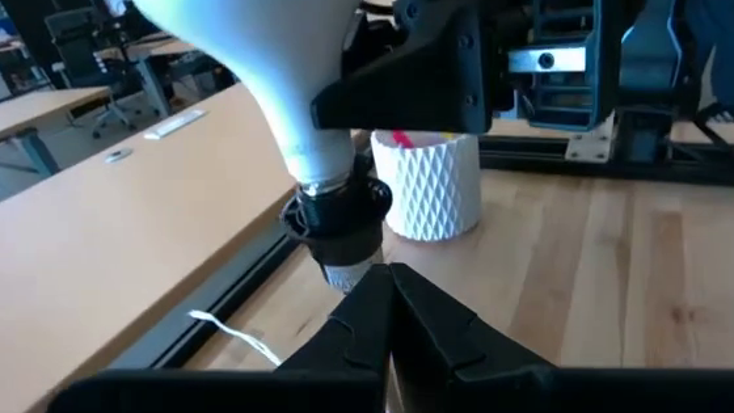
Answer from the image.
Q1. Estimate the camera's range to the surface at (184, 79).
A1. 335.1 centimeters

Q2. Give me the range from the camera to the surface at (262, 237).
A2. 67.5 centimeters

Q3. What's the z-distance of the surface at (376, 79) from the camera?
A3. 17.6 centimeters

Q4. dist the surface at (230, 133) to the surface at (376, 79)?
A4. 95.0 centimeters

Q5. Q: distance between the surface at (709, 260) and the surface at (184, 79)?
A5. 361.1 centimeters

